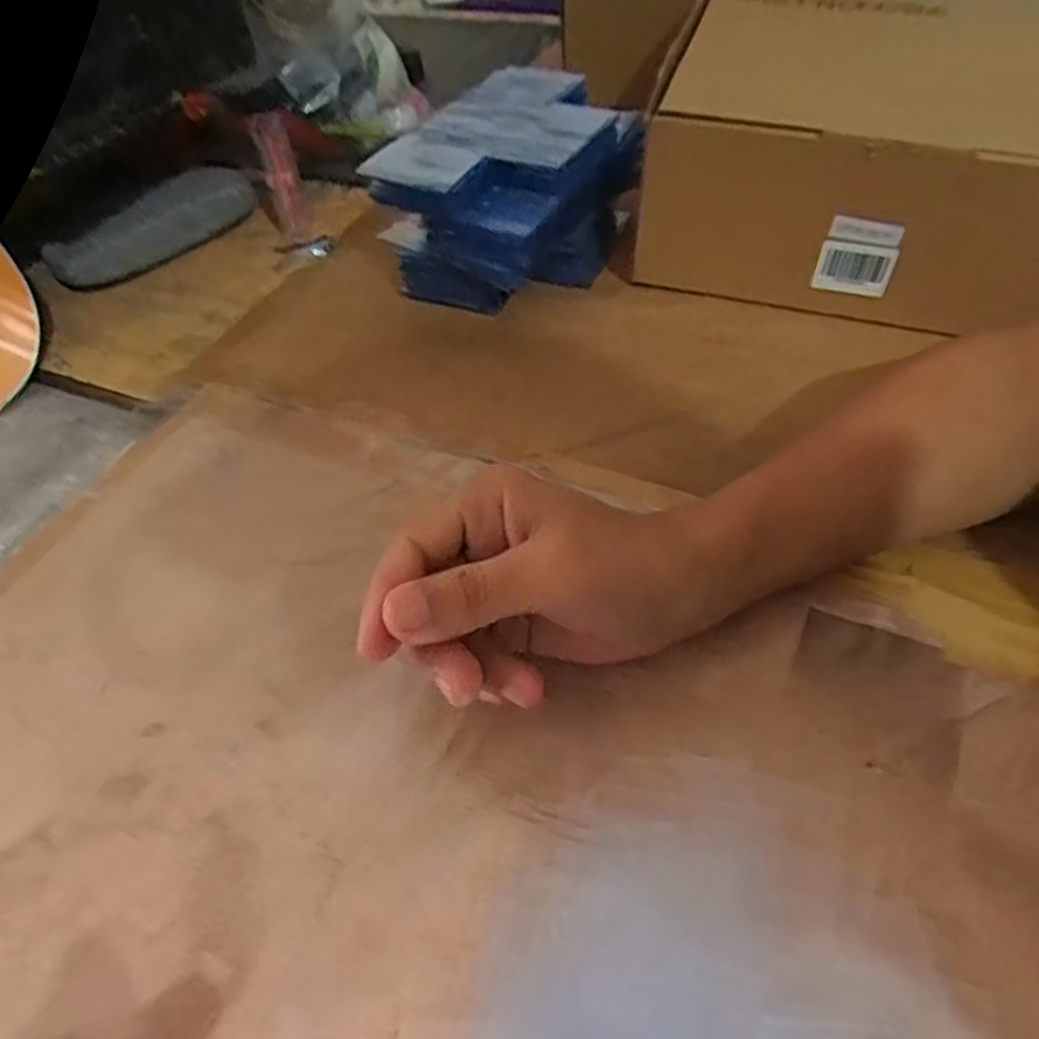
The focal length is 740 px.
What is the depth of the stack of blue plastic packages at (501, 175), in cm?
48.4
